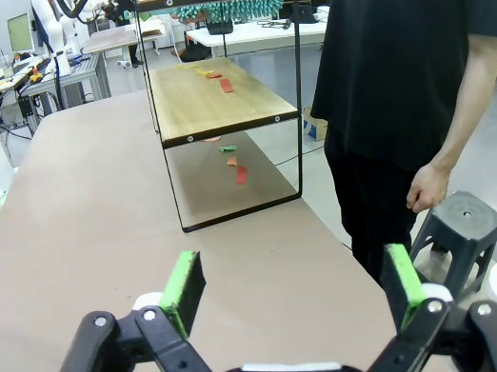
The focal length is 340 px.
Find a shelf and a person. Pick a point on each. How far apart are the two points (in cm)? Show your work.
Shelf: pixel (218, 101), depth ≈ 56.0 cm
Person: pixel (399, 58), depth ≈ 56.1 cm
Offset in the image plane ≈ 32.3 cm
Depth offset = 56.1 - 56.0 = 0.1 cm
Total distance = sqrt(offset in the image plane^2 + depth offset^2) = sqrt(32.3^2 + 0.1^2) = 32.3 cm
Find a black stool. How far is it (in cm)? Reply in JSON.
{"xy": [460, 225], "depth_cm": 105.6}
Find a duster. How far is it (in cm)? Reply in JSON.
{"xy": [235, 9], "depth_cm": 45.5}
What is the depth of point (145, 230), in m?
0.53
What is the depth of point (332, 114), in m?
0.79
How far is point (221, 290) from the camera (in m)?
0.42
